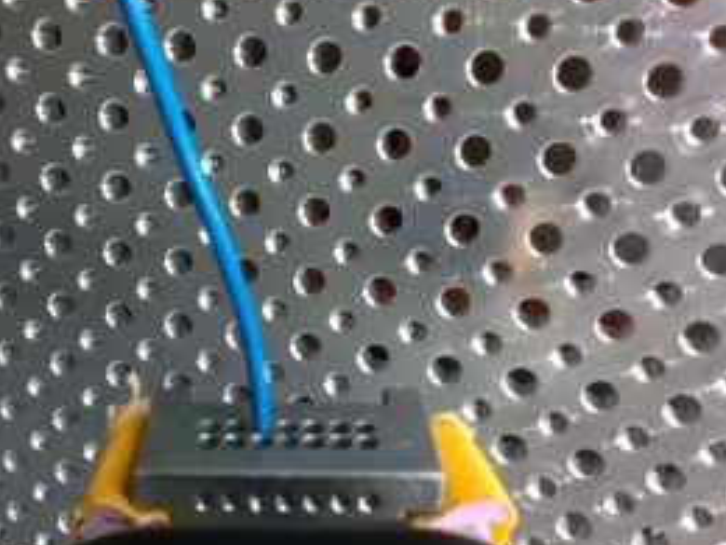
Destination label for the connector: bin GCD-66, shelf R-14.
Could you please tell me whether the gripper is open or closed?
Closed around an object.
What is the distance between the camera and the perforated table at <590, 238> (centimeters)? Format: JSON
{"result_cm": 21.8}
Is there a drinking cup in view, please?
No, there isn't.
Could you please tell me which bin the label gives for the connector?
The label gives bin GCD-66.
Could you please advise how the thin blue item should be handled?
Move it gently and avoid pulling hard or bending it sharply.
